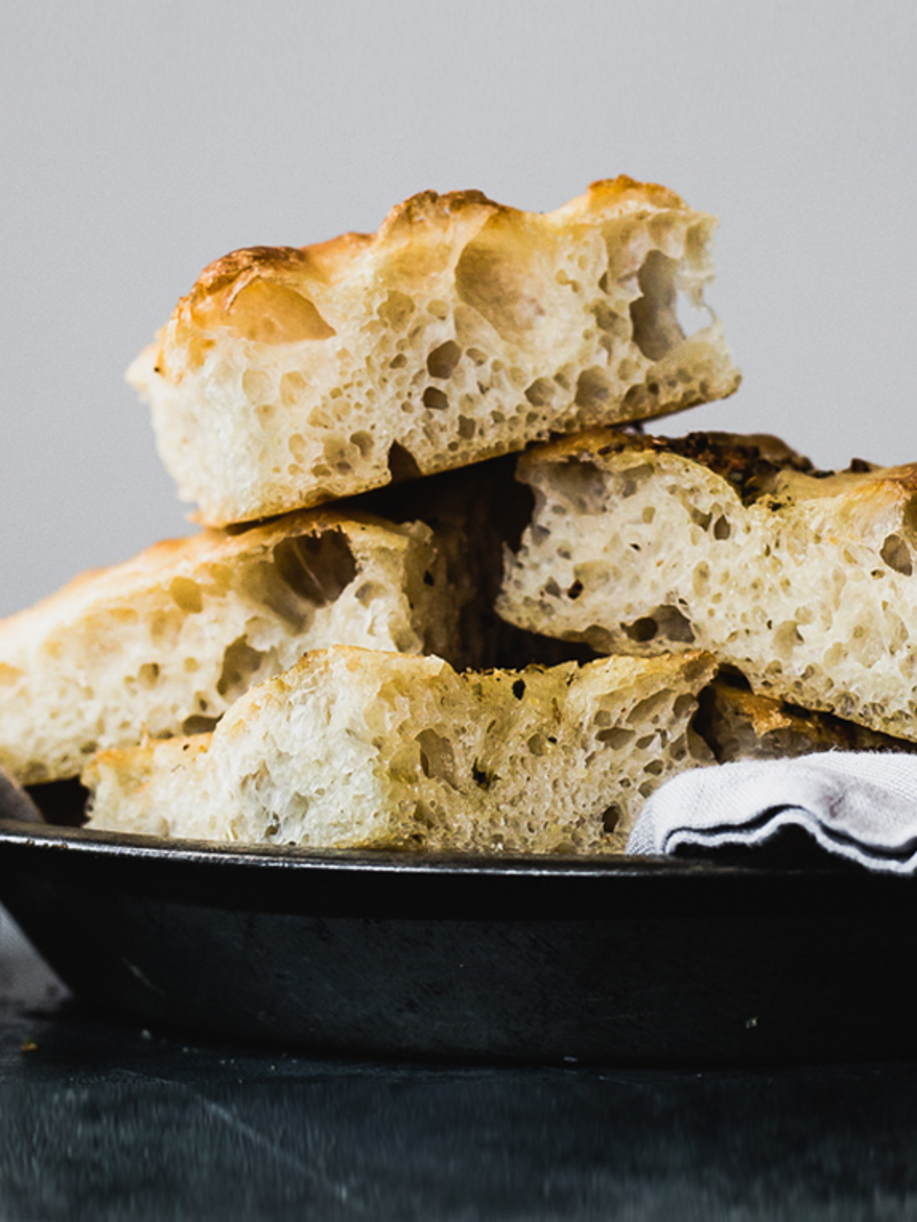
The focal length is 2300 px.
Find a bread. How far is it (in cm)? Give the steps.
Position in the image: (419, 757)
Endpoints: (83, 781), (692, 733)
Apparent span = √((692 − 83)² + (781 − 733)²) = 611 px
Actual span ≈ 10.5 cm
Depth = focal length × actual span ÷ apparent span = 2300 × 10.5 ÷ 611 = 39.5 cm
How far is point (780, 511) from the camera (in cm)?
42.0
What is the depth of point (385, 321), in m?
0.427
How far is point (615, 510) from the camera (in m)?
0.438
